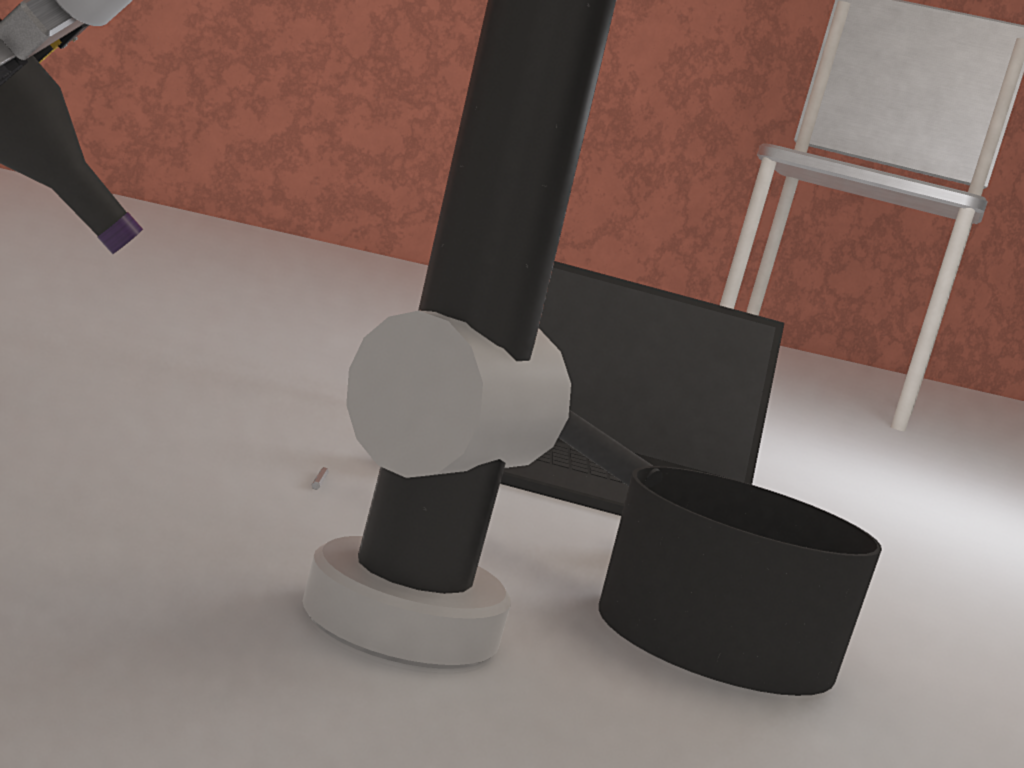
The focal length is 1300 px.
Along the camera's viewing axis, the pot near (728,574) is 0.79 m out.
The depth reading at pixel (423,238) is 3.34 m.
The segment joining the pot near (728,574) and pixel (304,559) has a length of 0.26 m.
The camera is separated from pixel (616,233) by 3.57 m.
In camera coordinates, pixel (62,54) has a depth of 2.87 m.
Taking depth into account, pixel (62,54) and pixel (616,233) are 1.49 m apart.
